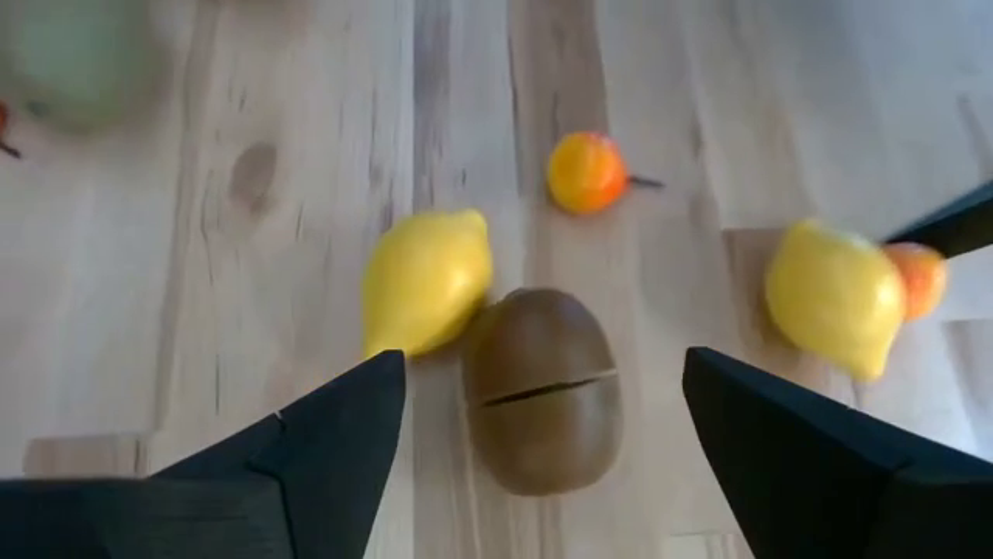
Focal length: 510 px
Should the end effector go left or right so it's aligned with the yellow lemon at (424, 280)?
My answer: left.

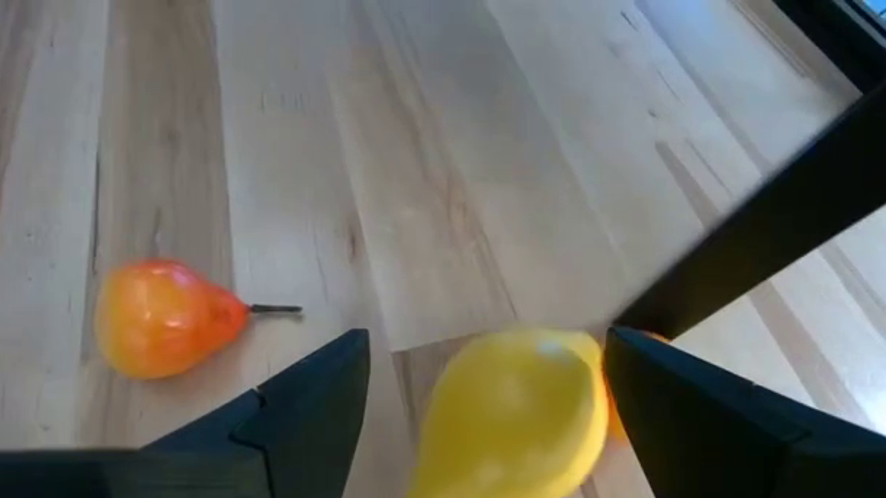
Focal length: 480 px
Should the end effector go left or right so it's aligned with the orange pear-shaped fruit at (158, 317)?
My answer: left.

